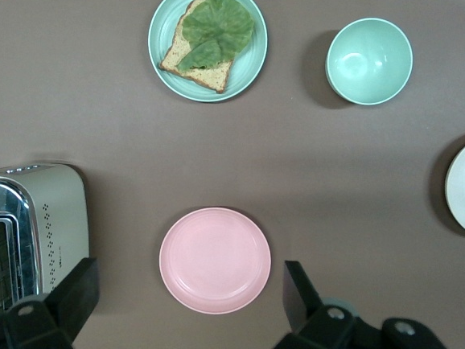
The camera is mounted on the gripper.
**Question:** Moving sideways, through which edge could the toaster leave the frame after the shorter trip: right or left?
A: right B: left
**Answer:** B

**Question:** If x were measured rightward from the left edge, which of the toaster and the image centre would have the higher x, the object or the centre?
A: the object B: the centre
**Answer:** B

